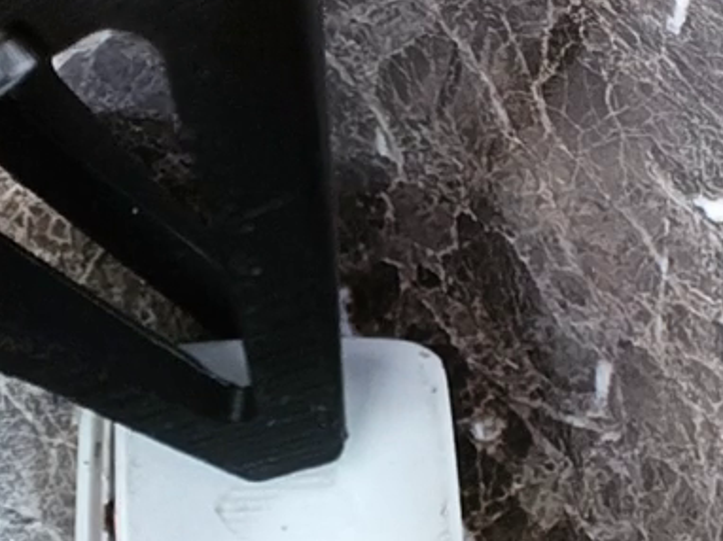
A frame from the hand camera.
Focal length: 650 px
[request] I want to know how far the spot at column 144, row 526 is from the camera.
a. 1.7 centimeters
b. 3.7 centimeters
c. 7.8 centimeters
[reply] c
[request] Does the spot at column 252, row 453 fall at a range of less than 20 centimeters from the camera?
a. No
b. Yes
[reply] b
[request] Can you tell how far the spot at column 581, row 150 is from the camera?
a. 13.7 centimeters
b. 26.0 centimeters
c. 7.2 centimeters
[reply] a
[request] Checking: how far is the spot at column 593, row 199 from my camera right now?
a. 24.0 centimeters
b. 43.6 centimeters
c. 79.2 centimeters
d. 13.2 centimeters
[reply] d
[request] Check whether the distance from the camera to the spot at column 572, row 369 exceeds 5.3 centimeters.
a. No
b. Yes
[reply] b
